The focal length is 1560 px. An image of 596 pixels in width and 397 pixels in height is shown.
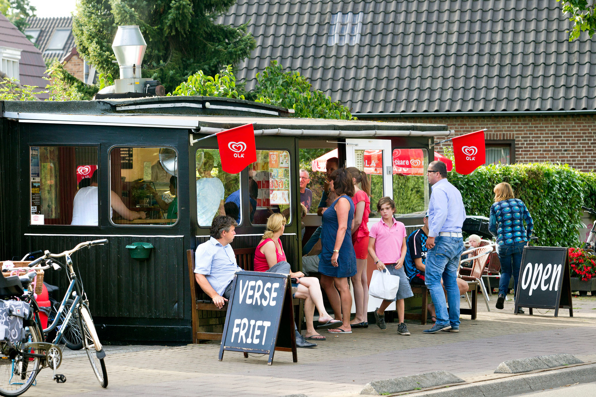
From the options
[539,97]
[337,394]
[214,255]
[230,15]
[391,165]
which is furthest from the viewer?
[230,15]

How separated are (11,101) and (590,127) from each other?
2042 centimetres

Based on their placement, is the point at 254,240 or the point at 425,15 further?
the point at 425,15

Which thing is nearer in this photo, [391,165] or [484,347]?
[484,347]

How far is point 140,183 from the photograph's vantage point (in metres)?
16.8

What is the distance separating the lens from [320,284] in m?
18.9

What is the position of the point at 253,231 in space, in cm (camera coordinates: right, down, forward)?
(-50, 37, 1756)

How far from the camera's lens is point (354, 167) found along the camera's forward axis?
1864 centimetres

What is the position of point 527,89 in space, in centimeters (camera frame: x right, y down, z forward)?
(523, -249, 3563)

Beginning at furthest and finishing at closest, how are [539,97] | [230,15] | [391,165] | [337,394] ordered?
[230,15], [539,97], [391,165], [337,394]

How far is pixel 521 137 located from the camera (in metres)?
35.6

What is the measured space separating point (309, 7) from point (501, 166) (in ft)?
44.5

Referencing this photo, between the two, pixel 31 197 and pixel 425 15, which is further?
pixel 425 15

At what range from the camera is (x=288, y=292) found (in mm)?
14221

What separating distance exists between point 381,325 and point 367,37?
71.3ft

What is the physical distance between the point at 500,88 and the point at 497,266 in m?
12.1

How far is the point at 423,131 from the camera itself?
2007 cm

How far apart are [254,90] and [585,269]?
1232 centimetres

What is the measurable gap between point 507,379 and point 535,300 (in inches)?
317

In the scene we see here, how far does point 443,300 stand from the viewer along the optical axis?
17707 millimetres

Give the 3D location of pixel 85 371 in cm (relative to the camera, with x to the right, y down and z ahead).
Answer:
(-184, 150, 1356)

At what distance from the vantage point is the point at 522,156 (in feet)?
117

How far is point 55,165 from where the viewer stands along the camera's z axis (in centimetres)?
1731
